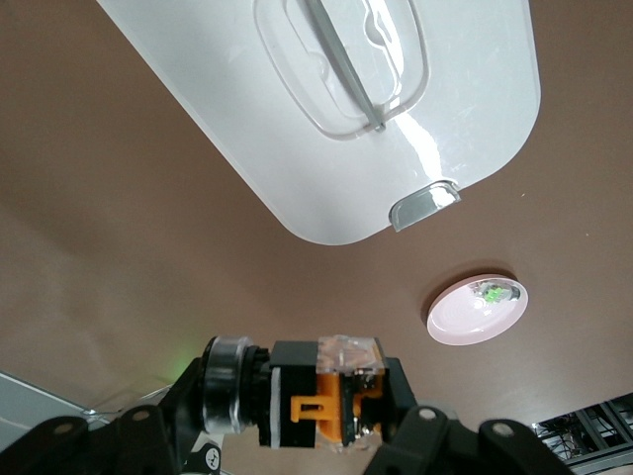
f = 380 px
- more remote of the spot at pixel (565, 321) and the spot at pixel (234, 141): the spot at pixel (565, 321)
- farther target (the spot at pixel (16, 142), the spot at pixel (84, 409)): the spot at pixel (84, 409)
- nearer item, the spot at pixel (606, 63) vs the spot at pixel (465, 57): the spot at pixel (465, 57)
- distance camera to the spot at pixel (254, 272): 585 mm
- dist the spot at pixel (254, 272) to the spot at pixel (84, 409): 513 mm
